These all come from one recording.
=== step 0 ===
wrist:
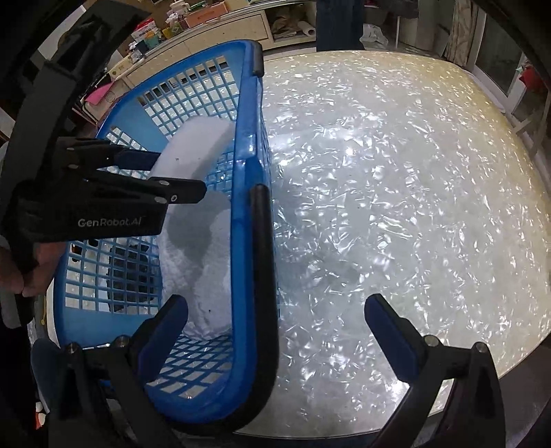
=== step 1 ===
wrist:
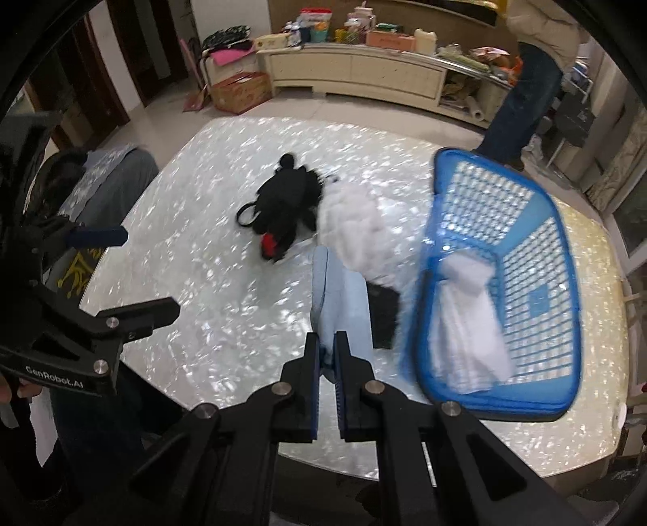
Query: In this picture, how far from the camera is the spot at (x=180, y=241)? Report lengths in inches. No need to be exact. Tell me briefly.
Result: Approximately 13 inches.
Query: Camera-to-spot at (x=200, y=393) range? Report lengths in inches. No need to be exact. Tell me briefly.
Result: Approximately 10 inches.
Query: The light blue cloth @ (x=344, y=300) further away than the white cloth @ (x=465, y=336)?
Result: No
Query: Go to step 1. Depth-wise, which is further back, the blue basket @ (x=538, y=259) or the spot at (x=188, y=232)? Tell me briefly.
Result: I'd go with the spot at (x=188, y=232).
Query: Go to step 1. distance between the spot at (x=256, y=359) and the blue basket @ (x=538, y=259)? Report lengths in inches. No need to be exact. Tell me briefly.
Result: About 15 inches apart.
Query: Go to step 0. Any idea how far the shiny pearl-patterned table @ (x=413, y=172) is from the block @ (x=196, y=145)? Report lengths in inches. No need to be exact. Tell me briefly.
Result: Around 9 inches.
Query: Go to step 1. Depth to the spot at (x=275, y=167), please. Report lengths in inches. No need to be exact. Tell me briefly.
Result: Its depth is about 16 inches.
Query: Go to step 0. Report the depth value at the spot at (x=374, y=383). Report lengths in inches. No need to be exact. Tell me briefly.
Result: Close to 6 inches.
